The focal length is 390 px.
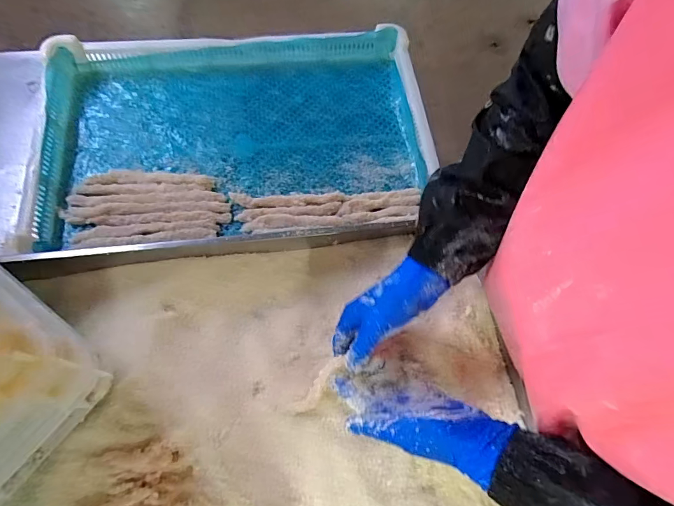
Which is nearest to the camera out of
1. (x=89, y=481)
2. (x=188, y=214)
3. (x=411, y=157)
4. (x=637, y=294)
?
(x=637, y=294)

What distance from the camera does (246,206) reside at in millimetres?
590

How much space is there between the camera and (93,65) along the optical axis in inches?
26.50

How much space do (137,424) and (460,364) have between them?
38.9cm

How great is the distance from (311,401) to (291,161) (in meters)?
0.37

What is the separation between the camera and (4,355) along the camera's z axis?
0.954 ft

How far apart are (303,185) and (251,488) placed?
0.41 m

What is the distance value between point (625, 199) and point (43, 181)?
0.69m

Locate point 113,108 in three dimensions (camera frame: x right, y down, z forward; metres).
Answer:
(-0.374, -0.242, 0.658)

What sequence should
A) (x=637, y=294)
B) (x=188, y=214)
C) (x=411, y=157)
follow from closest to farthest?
(x=637, y=294), (x=188, y=214), (x=411, y=157)

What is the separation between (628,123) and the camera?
212 millimetres

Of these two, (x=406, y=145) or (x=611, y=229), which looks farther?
(x=406, y=145)

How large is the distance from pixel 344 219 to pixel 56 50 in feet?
1.76

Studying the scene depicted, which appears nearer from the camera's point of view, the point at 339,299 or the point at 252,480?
the point at 252,480

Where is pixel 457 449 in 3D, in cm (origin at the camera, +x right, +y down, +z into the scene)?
(10.6, 17.3, 34.5)

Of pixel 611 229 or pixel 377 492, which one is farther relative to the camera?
pixel 377 492

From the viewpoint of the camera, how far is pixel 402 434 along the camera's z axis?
361mm

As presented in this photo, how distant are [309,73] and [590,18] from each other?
1.778 feet

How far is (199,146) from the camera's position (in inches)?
25.02

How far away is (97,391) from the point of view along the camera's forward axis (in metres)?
0.41

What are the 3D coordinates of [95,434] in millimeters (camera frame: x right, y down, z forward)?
(-275, 207, 448)

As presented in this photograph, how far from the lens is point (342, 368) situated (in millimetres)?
449

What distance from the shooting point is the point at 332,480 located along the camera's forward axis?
45.9cm
